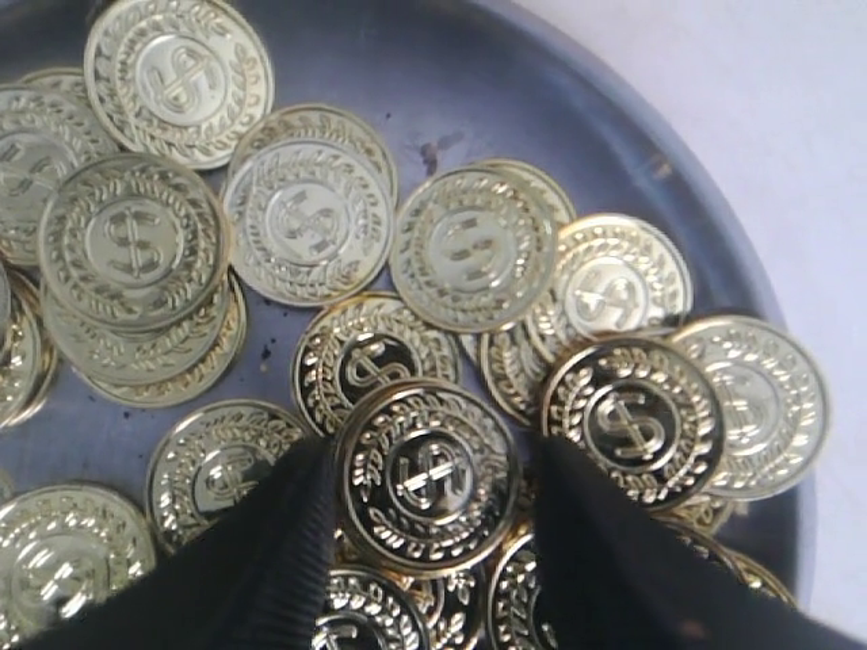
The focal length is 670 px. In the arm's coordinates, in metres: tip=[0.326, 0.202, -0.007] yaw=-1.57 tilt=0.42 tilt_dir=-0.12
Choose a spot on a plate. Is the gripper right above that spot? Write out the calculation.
Plate: at (408, 81)
Going straight down, the gripper lands at: (436, 477)
Gap right in the picture ≈ -0.007 m
Gap up in the picture ≈ 0.079 m
Picture right, in the arm's axes = (cos(yaw), sin(yaw)) = (cos(-1.57), sin(-1.57)) = (0.001, -1.000)
Picture up, in the arm's axes = (-sin(yaw), cos(yaw)) = (1.000, 0.001)
Move = gap right × picture right + gap up × picture up = -0.007 × (0.001, -1.000) + 0.079 × (1.000, 0.001) = (0.079, 0.007) m
New position = tip + move = (0.326, 0.202) + (0.079, 0.007) = (0.405, 0.209) m
Distance to move = √(0.079² + 0.007²) = 0.079 m
Lined up (within 0.02 m)? 0.079 ≥ 0.02, so no
